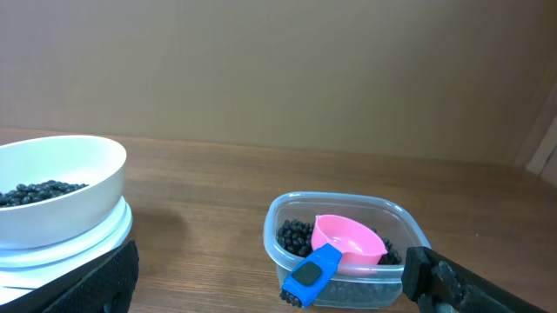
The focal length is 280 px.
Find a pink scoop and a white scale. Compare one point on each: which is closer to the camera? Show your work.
Pink scoop: at (339, 231), depth ≈ 31.4 cm
White scale: at (31, 266), depth ≈ 26.9 cm
Comparison: 26.9 < 31.4
Closer: white scale
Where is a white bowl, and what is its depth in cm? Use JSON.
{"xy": [68, 159], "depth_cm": 37.1}
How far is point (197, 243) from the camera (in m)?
0.352
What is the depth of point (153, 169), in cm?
51.0
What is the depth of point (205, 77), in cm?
57.8
